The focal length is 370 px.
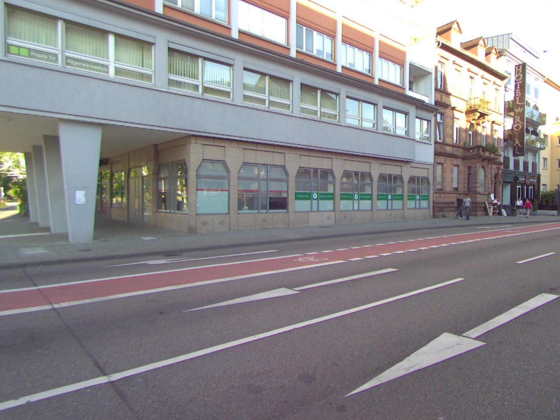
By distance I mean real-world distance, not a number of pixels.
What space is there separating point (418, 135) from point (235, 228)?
1683 centimetres

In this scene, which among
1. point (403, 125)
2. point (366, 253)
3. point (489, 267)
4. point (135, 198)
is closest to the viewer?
point (489, 267)

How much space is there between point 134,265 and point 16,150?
1765 cm

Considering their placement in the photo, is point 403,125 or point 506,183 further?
point 506,183

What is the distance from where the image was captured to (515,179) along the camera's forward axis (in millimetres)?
37176

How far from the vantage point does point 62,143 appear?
13.0m

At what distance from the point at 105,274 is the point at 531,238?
15.0m

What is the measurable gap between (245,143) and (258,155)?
92 centimetres

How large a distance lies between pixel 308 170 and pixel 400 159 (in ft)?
25.6

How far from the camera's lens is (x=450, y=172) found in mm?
29175

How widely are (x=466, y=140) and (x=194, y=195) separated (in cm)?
2466

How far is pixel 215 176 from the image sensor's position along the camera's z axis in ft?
54.4

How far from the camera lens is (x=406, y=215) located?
83.3 feet

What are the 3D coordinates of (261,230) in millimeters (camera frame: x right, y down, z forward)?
(-798, 884, 16728)

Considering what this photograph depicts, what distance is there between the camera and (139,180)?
67.7 ft

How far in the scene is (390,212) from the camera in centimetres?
2438

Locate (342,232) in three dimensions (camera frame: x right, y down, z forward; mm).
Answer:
(2836, 994, 16823)

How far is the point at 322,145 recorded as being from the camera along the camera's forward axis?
19.8 m

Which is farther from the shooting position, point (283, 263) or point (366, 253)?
point (366, 253)

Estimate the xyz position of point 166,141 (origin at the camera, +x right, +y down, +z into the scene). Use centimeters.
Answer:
(-524, -305, 1771)

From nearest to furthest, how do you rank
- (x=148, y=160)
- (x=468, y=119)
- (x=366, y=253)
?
(x=366, y=253) → (x=148, y=160) → (x=468, y=119)

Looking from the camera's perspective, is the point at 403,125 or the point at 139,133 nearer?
the point at 139,133

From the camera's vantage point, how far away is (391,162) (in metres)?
24.2
